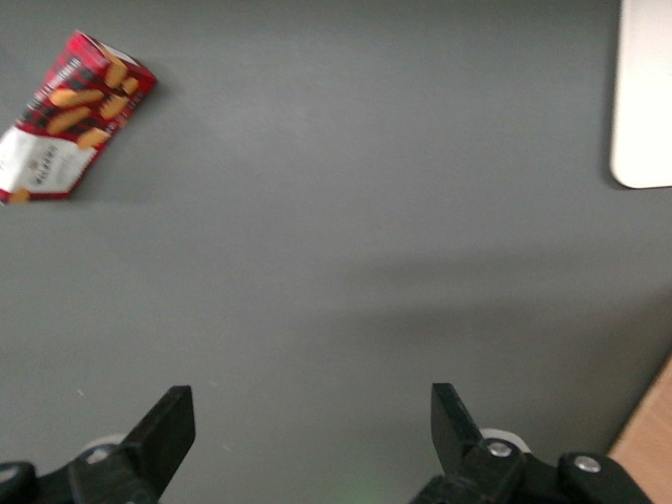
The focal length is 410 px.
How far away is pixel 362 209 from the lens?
547 millimetres

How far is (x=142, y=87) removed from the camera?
0.506 metres

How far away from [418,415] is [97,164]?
22.84 inches

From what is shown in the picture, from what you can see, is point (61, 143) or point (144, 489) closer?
point (144, 489)

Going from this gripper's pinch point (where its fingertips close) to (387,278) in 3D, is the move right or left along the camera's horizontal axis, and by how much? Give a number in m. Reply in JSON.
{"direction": "right", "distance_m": 0.080}

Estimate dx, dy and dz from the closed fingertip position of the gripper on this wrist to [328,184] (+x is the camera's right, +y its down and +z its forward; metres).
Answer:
(-0.002, -0.150, 0.378)

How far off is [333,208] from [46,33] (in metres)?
0.423

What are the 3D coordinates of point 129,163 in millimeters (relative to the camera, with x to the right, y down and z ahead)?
(-282, -127, 545)

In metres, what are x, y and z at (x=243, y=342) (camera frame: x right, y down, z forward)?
(-0.141, 0.125, 0.597)

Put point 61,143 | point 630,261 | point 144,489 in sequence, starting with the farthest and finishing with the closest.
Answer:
point 630,261 > point 61,143 > point 144,489

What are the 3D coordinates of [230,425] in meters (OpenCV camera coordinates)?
(-0.168, 0.261, 0.629)

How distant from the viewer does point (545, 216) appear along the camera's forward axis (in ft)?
1.774

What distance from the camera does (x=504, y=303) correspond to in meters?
0.569

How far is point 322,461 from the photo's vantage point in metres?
0.637

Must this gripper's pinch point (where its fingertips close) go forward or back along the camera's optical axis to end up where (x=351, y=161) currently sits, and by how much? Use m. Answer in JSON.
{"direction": "forward", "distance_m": 0.370}

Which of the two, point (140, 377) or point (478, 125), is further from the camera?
point (140, 377)

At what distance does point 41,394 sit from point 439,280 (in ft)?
2.068

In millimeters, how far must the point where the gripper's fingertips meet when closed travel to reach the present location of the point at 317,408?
487

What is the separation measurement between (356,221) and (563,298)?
0.309 meters

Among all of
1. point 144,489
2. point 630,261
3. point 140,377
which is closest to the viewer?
point 144,489

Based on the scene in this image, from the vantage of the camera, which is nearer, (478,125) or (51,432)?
(478,125)

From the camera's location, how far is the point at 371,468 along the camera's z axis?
0.637 metres

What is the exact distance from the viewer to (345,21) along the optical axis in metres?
0.497

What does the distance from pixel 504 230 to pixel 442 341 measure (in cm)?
17.8

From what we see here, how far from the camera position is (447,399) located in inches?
5.14

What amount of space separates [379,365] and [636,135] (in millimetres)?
454

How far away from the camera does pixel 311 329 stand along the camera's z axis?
58.8cm
